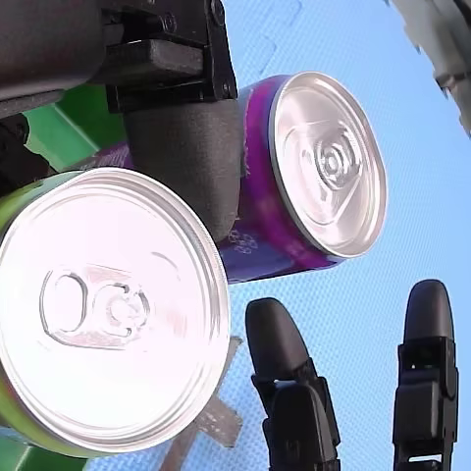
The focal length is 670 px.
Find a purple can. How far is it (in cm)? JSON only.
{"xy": [313, 185], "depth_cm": 16.6}
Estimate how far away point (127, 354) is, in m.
0.130
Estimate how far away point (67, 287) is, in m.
0.122
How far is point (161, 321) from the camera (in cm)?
13.6
